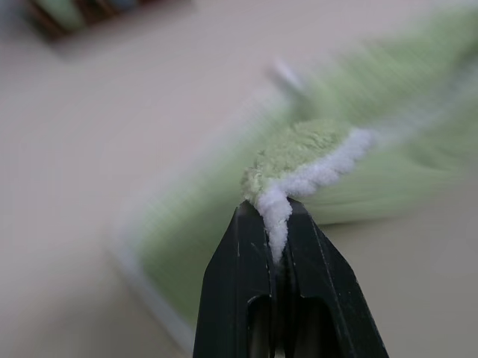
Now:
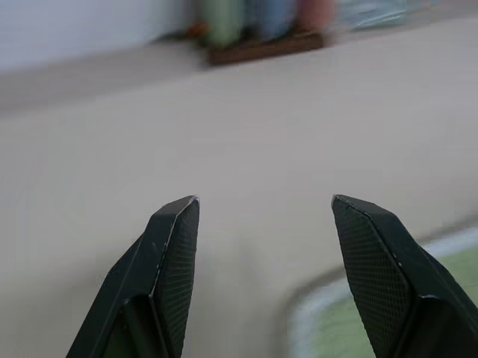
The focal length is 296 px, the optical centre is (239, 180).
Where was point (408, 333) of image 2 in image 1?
on the gripper
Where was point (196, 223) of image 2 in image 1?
on the gripper
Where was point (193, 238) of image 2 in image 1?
on the gripper
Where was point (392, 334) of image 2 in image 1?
on the gripper
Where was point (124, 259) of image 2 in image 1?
on the gripper
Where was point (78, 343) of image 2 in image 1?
on the gripper
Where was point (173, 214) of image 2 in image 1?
on the gripper
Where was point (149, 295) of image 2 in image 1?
on the gripper
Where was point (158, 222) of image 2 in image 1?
on the gripper
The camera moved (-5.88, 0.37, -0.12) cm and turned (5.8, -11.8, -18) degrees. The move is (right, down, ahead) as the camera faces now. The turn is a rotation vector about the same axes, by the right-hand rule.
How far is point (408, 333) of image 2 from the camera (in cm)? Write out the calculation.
In image 1: it moves with the camera, so can't triangulate
Depth ≈ 6.0 cm
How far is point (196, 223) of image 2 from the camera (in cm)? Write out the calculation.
In image 1: it moves with the camera, so can't triangulate
Depth ≈ 9.7 cm
